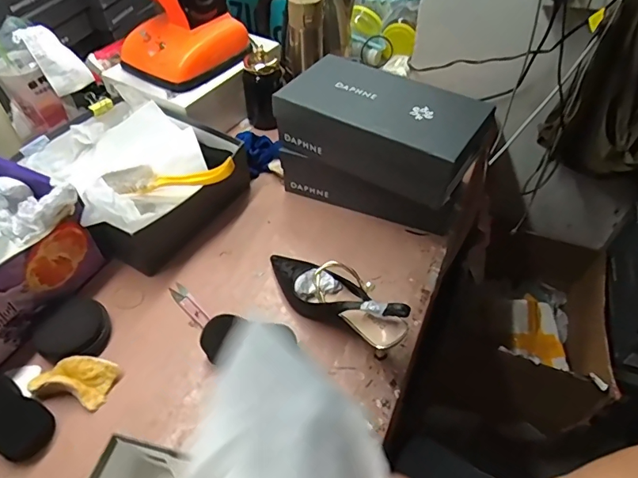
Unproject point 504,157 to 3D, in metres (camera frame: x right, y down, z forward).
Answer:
(0.453, -0.198, 1.115)

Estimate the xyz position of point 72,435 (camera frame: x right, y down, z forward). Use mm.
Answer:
(-298, 238, 552)

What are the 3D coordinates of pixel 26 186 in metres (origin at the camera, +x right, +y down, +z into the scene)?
(-0.411, -0.074, 0.642)

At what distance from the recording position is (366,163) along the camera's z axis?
2.255 feet

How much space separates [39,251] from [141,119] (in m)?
0.342

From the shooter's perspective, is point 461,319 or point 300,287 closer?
point 300,287

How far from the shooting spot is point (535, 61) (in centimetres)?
91.1

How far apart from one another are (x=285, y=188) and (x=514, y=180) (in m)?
0.639

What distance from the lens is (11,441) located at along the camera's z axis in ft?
1.770

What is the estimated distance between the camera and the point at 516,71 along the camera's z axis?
939 millimetres

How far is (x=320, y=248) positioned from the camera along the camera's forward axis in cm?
74.4

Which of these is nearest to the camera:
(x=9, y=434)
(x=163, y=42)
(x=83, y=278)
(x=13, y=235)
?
(x=9, y=434)

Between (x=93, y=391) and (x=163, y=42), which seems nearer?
(x=93, y=391)

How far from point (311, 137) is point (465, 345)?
25.82 inches

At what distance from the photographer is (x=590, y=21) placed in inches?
31.06

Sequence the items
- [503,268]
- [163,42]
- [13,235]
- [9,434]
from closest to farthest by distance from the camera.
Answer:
[9,434], [13,235], [163,42], [503,268]

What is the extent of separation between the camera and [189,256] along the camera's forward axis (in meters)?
0.736

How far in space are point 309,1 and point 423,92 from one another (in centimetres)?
30.1

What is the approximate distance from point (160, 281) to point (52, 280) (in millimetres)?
143

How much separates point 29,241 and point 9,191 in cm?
10.1

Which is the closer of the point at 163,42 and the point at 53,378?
the point at 53,378

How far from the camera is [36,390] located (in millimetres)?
567

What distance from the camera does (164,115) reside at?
831 millimetres
